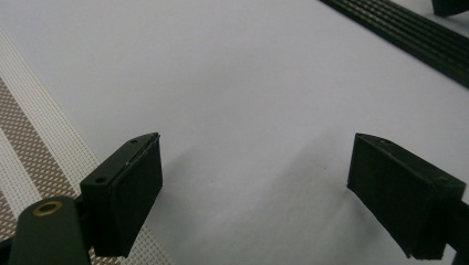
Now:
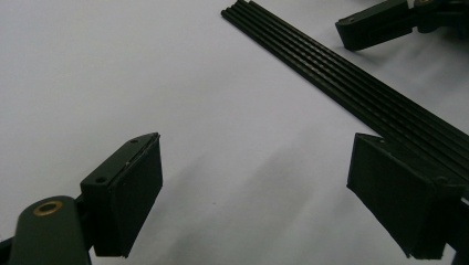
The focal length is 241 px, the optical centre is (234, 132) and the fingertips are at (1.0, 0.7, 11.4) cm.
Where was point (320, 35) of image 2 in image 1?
[405, 2]
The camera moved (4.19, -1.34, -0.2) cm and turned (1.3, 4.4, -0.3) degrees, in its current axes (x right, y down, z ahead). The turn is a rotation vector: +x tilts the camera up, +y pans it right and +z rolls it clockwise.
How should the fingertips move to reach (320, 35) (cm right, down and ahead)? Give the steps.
In image 1: (405, 2)
Lens distortion: small
With the camera's turn undone = (405, 2) rotated by (-1.3, -4.4, 0.3) degrees = (377, 16)
Disparity in x = 377 − 320 = 57 px
Pixels from centre = 377 − 234 = 143 px
Depth = (focal length × move right − pixels from centre × move ahead) ÷ disparity = (241 × 4.19 − 143 × (-0.2)) ÷ 57 = (1009.79 − (-28.6)) ÷ 57 = 1038.39 ÷ 57 = 18.2 cm
Right of the camera = (x − centre x) × depth ÷ focal length = (320 − 234) × 18.2 ÷ 241 = 6.5 cm
Down from the camera = (y − centre y) × depth ÷ focal length = (35 − 132) × 18.2 ÷ 241 = -7.3 cm
Offset = (right, down, depth) − fingertips = (6.5, -7.3, 18.2) − (1.0, 0.7, 11.4) = (5.5, -8.0, 6.8) cm
Would closing now pinch that exact spot? no
